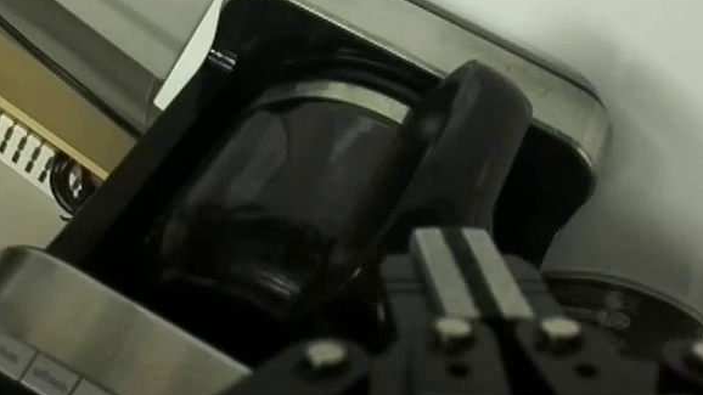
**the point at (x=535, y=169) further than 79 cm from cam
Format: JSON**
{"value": false}

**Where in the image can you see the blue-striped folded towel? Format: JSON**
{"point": null}

